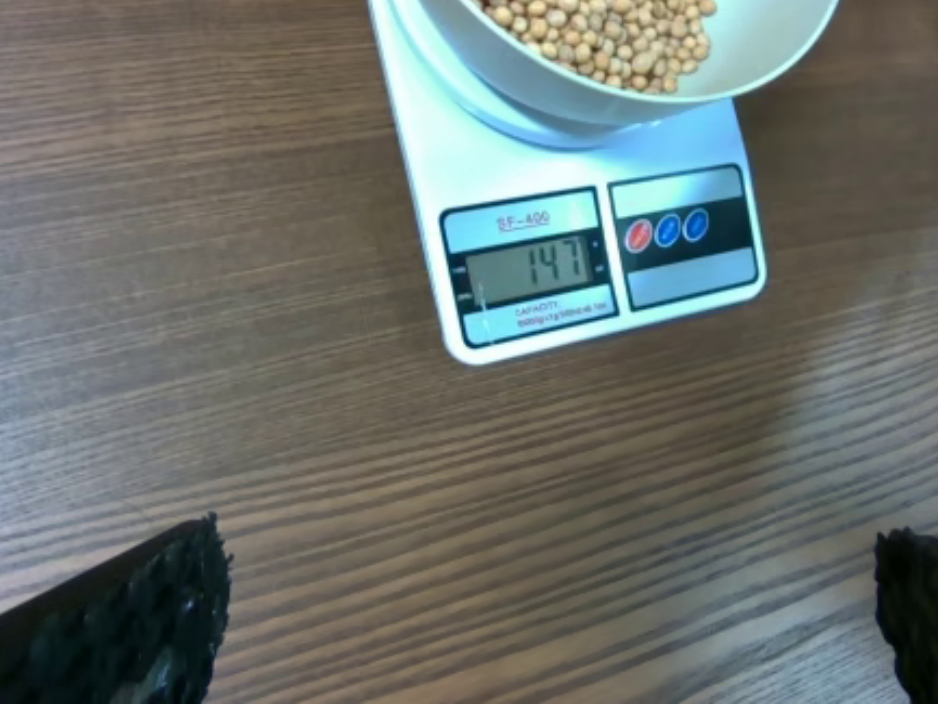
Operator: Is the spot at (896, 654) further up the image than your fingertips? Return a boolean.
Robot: False.
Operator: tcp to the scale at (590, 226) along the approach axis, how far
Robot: 8.2 inches.
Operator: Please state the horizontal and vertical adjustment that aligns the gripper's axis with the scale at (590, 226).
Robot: Right 0.3 inches and down 0.9 inches.
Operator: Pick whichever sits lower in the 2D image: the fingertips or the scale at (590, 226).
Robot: The fingertips.
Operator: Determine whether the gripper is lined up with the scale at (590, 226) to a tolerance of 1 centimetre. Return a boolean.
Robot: False
